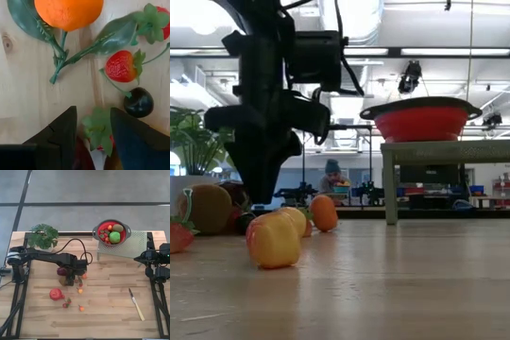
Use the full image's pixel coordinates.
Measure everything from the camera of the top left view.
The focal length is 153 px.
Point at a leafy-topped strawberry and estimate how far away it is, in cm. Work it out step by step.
Pixel: (98, 134)
Endpoints: (95, 107), (98, 147)
Apparent span = sqrt((98 - 95)^2 + (147 - 107)^2) = 40 px
Physical span: about 3.8 cm
Distance = focal length * physical span / apparent span = 153 * 3.8 / 40 = 14.5 cm
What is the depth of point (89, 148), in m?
0.150
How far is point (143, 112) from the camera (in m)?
0.124
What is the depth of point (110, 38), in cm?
12.0
